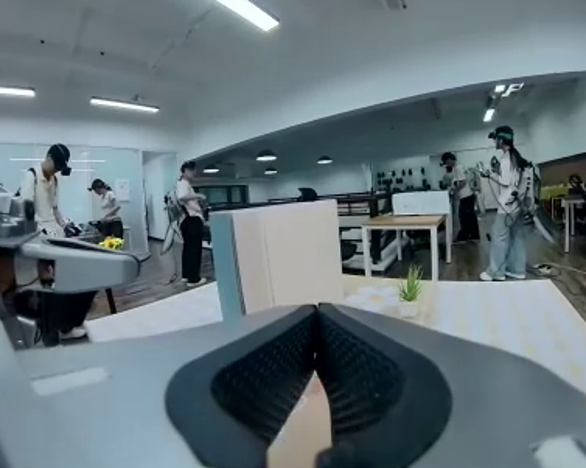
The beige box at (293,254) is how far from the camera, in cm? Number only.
44.4

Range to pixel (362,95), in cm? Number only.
248.5

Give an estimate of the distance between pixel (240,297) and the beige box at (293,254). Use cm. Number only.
12.5

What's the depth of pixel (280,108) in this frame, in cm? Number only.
329.6

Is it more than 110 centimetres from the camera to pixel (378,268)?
Yes.

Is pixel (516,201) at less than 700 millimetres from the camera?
No.

